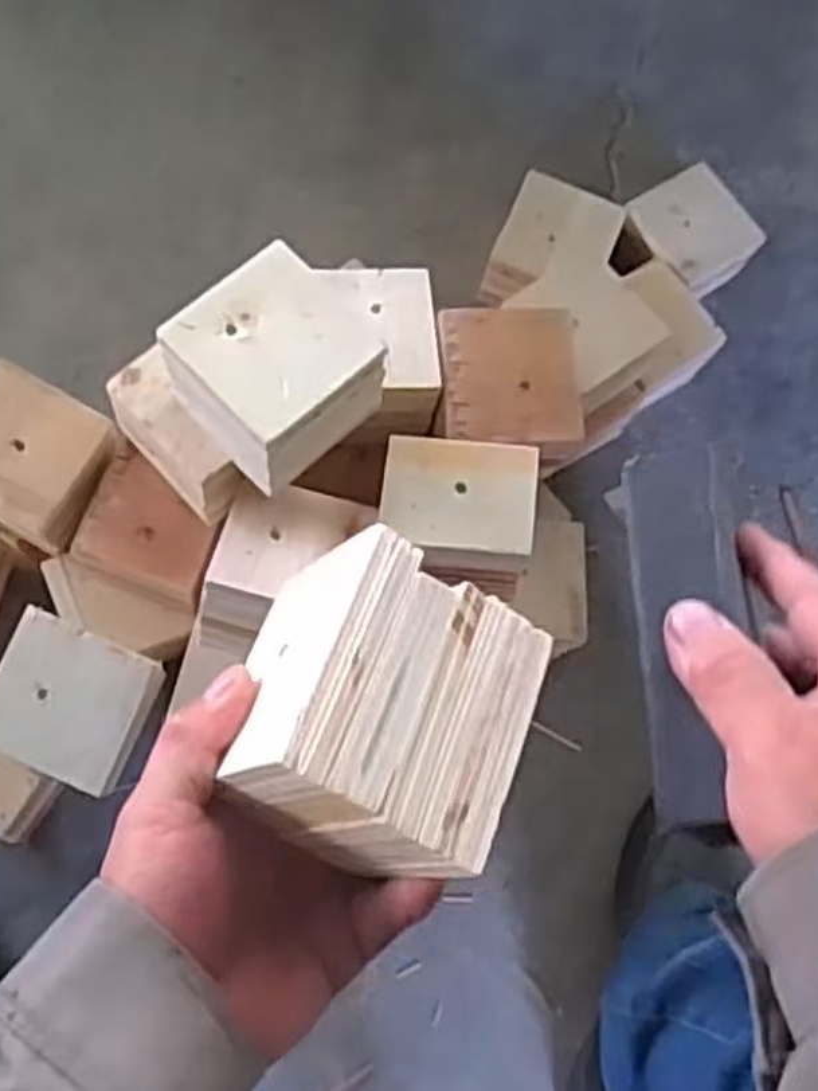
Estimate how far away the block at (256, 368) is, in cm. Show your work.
Edges: (210, 287), (339, 443)
Real size ~ 11.5 cm
Size in pixels = sqrt((339 - 210)**2 + (443 - 287)**2) = 202 px
Focal length ~ 1030 px
Depth = focal length * real size / size in pixels = 1030 * 11.5 / 202 = 58.6 cm
